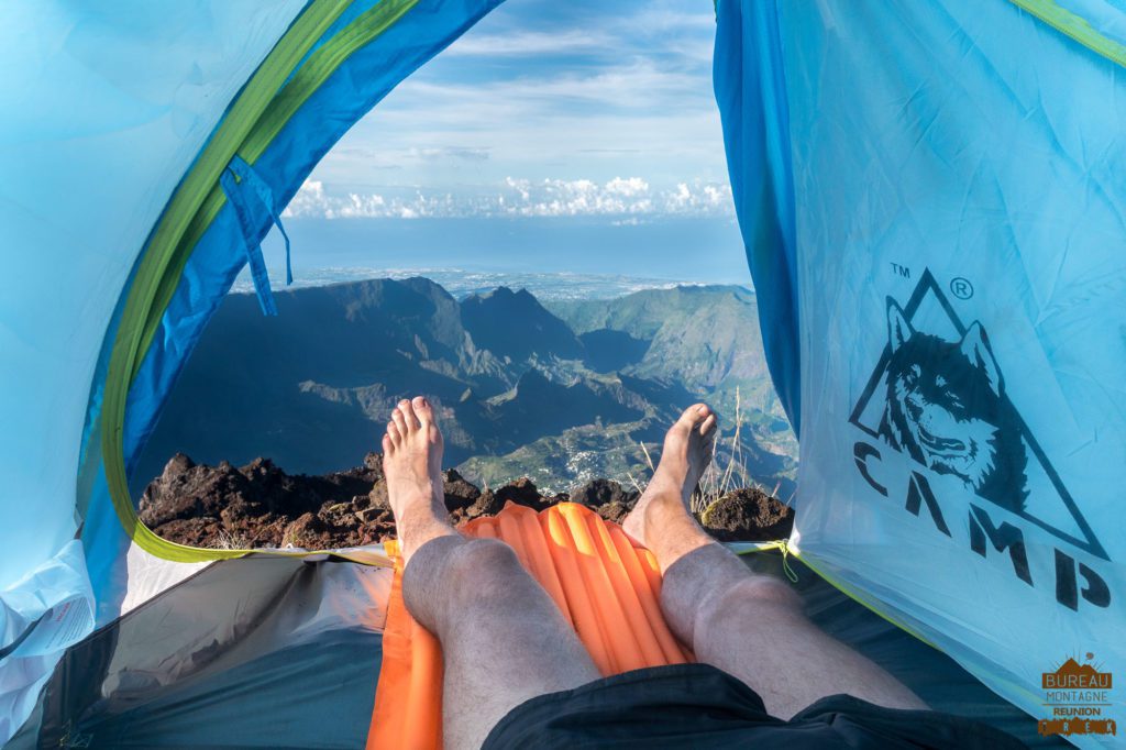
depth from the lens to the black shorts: 93.2 centimetres
